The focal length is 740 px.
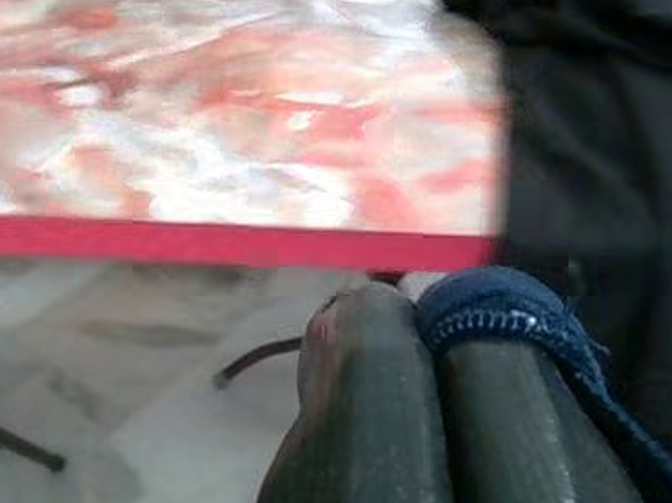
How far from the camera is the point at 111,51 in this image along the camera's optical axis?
427mm

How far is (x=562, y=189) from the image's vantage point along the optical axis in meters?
0.280

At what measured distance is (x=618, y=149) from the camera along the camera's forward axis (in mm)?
294

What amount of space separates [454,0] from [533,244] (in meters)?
0.270

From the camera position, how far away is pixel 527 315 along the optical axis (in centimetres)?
7.6

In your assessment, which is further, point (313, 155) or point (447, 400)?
point (313, 155)

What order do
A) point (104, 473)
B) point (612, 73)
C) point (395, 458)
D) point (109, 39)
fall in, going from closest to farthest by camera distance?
point (395, 458)
point (612, 73)
point (109, 39)
point (104, 473)

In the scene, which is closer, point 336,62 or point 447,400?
point 447,400

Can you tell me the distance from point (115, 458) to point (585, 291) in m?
0.995

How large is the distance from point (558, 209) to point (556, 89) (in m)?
0.100

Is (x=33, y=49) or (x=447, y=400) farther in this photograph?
(x=33, y=49)

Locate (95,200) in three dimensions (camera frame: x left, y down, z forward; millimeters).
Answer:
(93, -20, 291)

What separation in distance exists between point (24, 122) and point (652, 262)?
27.9 cm

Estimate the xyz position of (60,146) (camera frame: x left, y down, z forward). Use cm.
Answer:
(12.0, -4.6, 33.0)

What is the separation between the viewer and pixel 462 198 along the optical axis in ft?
0.963

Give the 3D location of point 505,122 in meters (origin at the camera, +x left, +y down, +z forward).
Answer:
(-0.079, -0.060, 0.339)

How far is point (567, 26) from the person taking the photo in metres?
0.374

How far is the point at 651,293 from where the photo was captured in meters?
0.254

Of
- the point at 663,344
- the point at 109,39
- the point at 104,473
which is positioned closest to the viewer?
the point at 663,344

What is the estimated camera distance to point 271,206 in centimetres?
29.0

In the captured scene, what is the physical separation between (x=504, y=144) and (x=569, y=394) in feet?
0.862

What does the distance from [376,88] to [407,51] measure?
64mm

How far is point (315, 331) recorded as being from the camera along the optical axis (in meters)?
0.083
